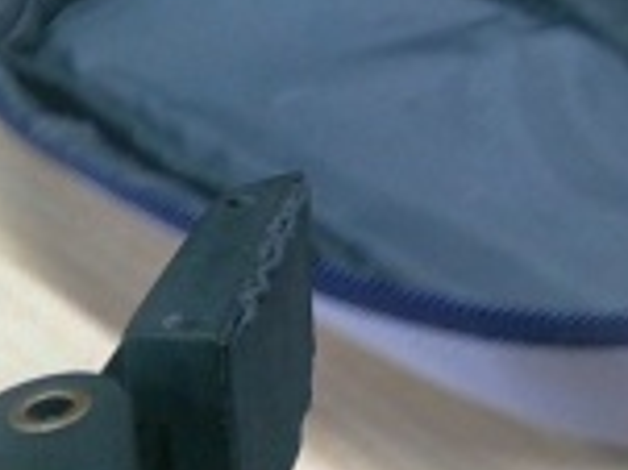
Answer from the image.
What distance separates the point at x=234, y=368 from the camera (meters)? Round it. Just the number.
0.07
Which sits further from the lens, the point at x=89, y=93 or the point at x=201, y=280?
point at x=89, y=93
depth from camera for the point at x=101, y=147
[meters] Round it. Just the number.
0.22
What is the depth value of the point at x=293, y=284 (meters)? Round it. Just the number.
0.09
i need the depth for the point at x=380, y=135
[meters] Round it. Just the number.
0.21
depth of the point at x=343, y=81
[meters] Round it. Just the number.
0.22
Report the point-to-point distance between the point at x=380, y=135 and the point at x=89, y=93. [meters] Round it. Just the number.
0.08
